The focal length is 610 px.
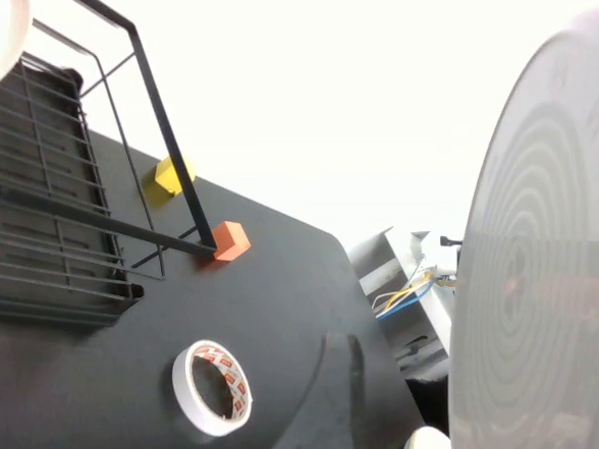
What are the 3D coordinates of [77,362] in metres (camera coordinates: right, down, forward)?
(-0.185, 0.116, 0.518)

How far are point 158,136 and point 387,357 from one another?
1.774 feet

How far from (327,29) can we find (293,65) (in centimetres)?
6.4

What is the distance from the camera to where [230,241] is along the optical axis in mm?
784

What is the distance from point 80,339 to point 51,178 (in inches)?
6.94

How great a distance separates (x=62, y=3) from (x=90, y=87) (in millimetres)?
106

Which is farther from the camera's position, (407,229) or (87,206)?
(407,229)

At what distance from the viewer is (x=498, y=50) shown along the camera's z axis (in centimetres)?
89.8

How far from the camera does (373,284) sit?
50.12 inches

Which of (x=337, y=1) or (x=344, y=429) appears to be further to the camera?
(x=337, y=1)

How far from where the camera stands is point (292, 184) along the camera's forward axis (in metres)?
0.999

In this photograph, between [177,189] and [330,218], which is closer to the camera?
[177,189]

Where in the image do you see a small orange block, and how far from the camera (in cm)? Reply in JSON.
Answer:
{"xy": [230, 240], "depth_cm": 78.4}

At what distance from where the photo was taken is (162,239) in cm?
49.1

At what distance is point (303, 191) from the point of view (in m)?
1.022

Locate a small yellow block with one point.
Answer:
(170,174)

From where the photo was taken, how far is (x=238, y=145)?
2.903ft

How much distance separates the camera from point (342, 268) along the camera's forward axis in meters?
1.138

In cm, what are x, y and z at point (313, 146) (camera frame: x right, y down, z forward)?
(2.1, -12.0, 94.0)
